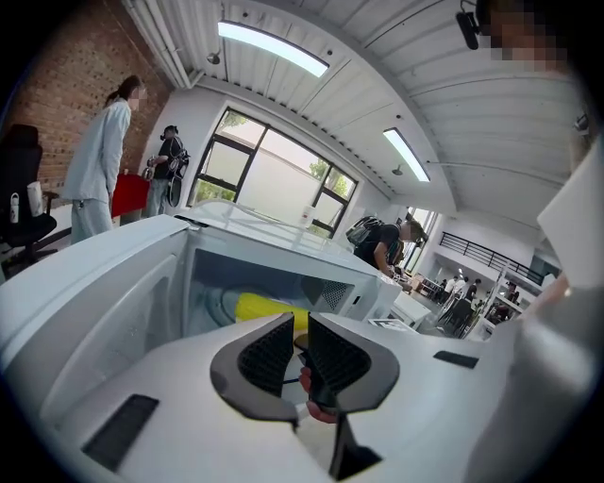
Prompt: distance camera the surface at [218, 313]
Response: approx. 26.9 cm

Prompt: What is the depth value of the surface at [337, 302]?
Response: approx. 30.7 cm

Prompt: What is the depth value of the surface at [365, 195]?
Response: approx. 346.7 cm

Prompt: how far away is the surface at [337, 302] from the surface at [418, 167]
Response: approx. 244.9 cm

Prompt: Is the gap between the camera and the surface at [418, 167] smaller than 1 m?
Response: no

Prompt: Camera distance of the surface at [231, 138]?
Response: approx. 234.3 cm

